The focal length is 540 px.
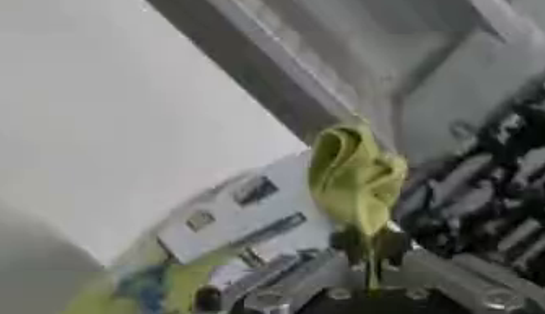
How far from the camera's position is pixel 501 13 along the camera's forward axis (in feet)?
3.280

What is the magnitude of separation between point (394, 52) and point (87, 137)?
114.9 cm

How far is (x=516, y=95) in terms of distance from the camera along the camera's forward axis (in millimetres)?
953

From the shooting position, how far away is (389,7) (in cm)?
136.3

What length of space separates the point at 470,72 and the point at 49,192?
1.061 meters

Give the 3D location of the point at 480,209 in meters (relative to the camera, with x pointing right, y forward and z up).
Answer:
(0.481, 1.206, -0.121)

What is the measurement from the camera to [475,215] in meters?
1.212

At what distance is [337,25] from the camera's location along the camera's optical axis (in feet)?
4.603

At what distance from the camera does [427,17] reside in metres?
1.360

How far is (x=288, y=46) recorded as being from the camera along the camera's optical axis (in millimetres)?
1102

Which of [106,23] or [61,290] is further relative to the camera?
[106,23]

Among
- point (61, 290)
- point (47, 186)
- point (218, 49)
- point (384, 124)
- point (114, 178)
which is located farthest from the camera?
point (218, 49)

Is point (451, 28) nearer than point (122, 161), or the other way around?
point (122, 161)

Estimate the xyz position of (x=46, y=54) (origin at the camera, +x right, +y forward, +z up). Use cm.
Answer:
(-17.0, 42.4, 7.9)

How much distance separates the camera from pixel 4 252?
0.297 meters

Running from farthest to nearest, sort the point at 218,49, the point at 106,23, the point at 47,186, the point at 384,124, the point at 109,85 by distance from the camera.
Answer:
the point at 218,49 > the point at 384,124 > the point at 106,23 > the point at 109,85 > the point at 47,186

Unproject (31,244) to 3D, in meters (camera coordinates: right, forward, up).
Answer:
(-0.128, 0.311, -0.046)

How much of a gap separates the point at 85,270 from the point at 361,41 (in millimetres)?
1204

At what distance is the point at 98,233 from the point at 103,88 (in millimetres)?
145

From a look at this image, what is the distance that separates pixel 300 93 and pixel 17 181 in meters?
1.164

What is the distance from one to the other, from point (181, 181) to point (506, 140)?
1.068m

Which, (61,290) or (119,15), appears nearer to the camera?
(61,290)

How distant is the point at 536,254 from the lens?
4.986 ft
